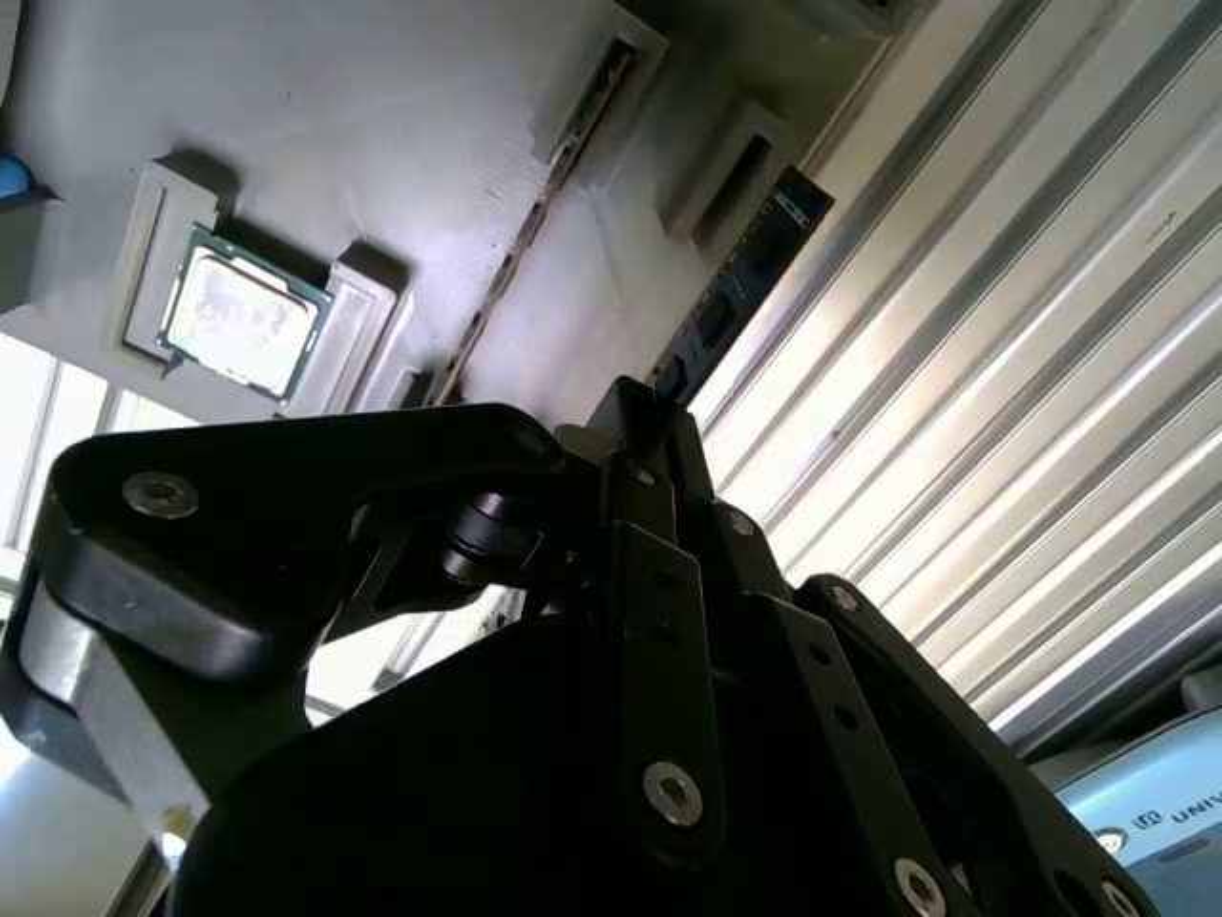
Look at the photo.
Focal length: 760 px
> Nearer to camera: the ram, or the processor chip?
The ram
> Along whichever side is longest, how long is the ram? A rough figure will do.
5 centimeters
